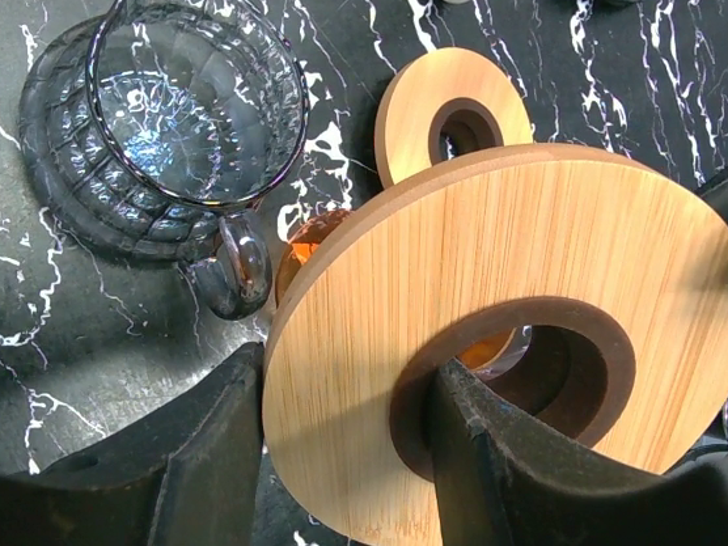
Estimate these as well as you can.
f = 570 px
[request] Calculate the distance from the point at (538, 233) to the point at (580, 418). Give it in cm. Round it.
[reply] 6
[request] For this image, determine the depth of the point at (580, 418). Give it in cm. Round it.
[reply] 14
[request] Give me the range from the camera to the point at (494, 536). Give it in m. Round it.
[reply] 0.08
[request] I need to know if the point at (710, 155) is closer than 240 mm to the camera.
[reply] no
